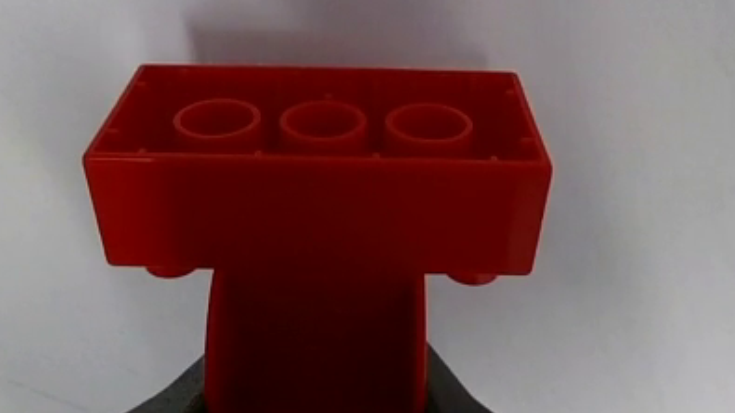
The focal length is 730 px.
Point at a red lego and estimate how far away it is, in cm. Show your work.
Position in the image: (322, 186)
Opposite edges: (112, 263), (529, 271)
Size in pixels = √((529 − 112)² + (271 − 263)²) = 417 px
Actual size ≈ 6.0 cm
Depth = focal length × actual size ÷ size in pixels = 730 × 6.0 ÷ 417 = 10.5 cm
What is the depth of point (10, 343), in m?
0.186
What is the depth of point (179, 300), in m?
0.177
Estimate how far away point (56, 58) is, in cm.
13.9
